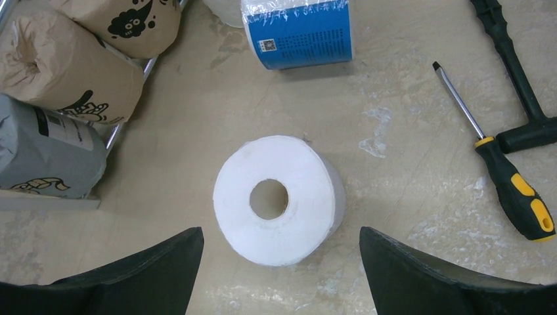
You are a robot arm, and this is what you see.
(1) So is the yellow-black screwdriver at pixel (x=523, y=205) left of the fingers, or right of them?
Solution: Right, that's it.
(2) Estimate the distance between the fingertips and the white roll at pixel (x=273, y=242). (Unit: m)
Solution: Something like 0.098 m.
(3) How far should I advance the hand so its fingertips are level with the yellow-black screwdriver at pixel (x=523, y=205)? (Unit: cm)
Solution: 7.3 cm forward.
